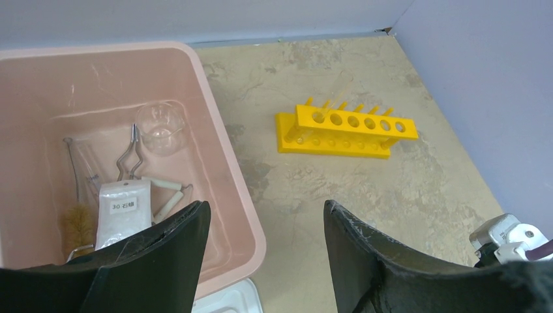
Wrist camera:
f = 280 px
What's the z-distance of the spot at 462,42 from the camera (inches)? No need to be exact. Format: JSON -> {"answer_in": 25}
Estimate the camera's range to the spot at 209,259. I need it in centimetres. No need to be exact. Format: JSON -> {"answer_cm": 38}
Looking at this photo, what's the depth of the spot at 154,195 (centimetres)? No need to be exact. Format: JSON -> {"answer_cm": 39}
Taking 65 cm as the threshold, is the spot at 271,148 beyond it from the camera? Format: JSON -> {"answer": false}
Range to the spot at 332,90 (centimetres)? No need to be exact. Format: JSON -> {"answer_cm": 60}
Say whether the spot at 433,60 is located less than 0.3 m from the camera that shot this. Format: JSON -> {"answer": false}
